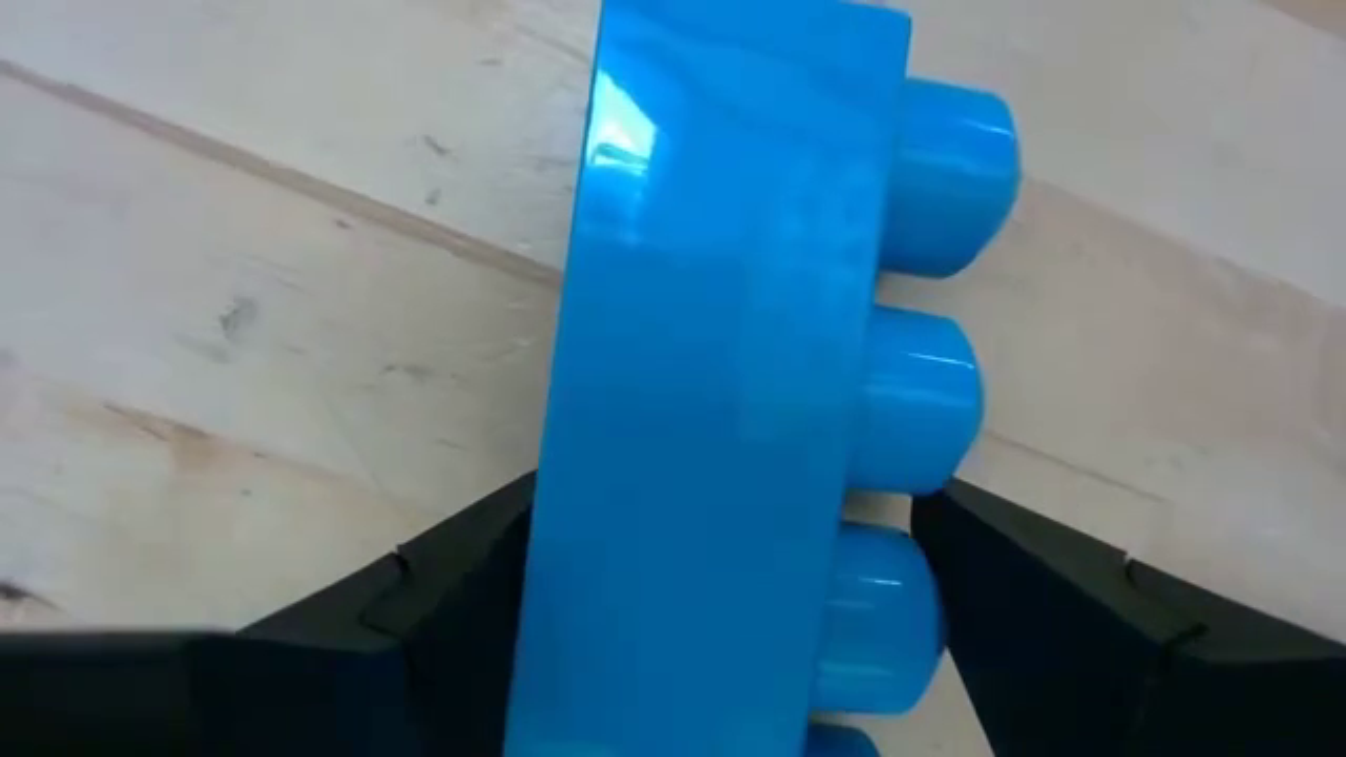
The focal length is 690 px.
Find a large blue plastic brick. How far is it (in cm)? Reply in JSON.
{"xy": [791, 169], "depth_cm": 7.7}
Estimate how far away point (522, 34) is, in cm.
9.7
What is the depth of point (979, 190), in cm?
8.5
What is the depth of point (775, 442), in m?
0.08
